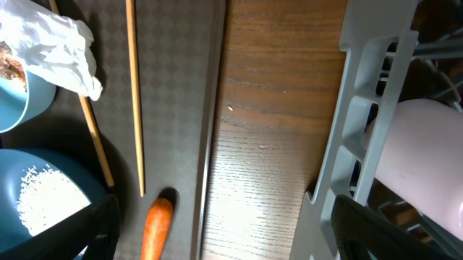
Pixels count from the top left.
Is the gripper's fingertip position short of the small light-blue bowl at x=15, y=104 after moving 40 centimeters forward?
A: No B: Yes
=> A
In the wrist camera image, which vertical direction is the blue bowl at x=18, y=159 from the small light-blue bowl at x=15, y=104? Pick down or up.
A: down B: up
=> A
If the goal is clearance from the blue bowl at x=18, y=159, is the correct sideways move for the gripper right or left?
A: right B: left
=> A
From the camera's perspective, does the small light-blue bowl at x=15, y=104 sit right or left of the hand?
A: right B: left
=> B
